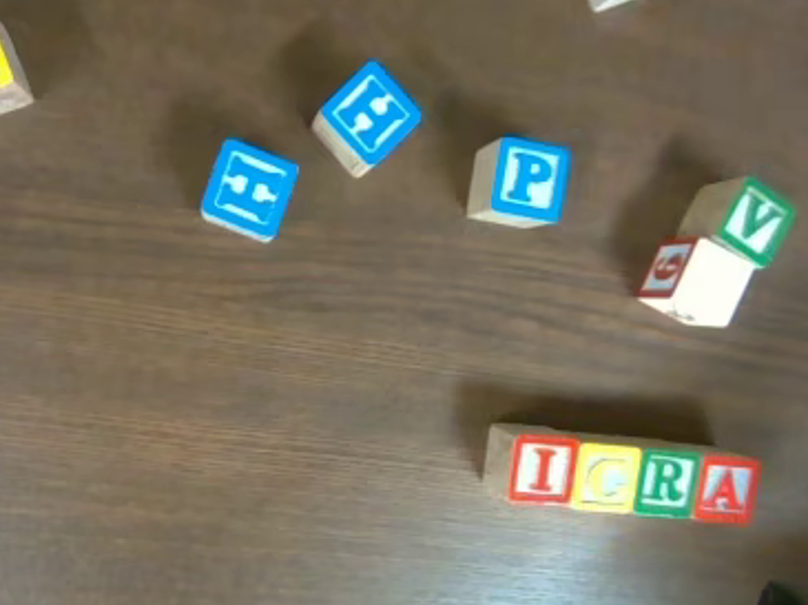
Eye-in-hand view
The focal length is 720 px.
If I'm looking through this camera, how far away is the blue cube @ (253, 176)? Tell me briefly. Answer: 10.8 inches or so.
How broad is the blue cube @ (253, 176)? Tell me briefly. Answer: About 1.2 inches.
